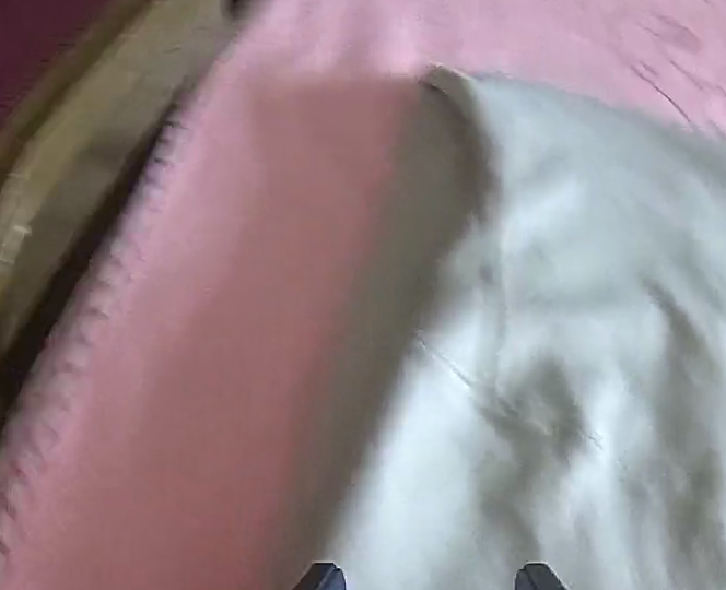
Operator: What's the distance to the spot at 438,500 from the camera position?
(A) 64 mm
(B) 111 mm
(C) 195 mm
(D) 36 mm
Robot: C
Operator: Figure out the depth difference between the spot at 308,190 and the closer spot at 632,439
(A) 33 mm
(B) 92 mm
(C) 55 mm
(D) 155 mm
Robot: C
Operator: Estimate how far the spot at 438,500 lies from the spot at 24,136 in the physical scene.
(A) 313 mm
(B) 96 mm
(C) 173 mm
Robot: C
